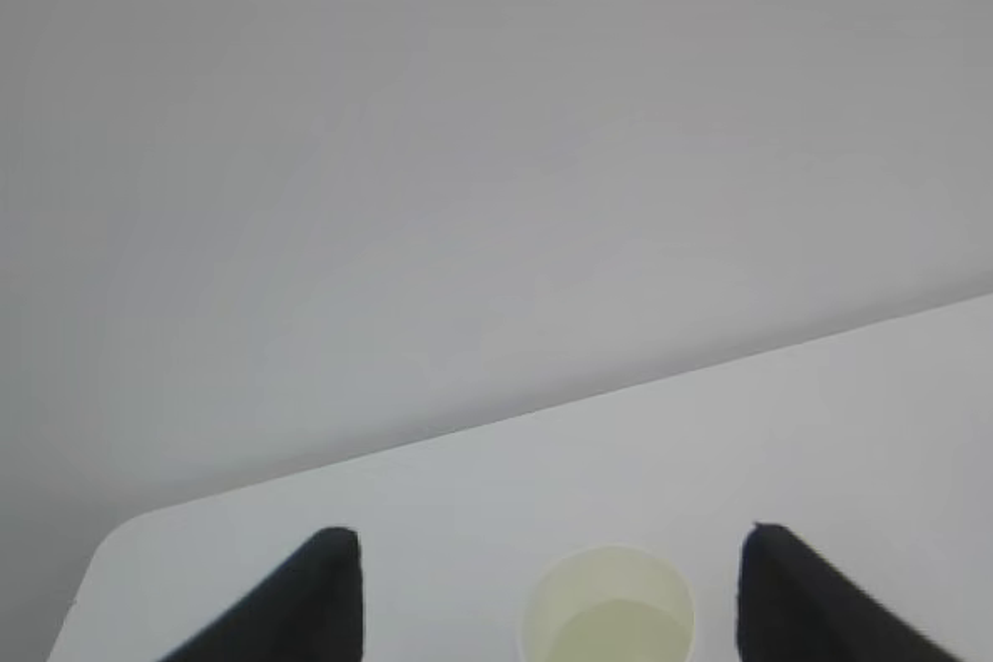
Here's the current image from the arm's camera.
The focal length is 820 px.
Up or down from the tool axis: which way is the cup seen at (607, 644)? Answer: Down
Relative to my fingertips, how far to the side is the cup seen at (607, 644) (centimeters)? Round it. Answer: Right by 3 centimeters
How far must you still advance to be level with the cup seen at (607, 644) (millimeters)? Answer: 181 millimeters
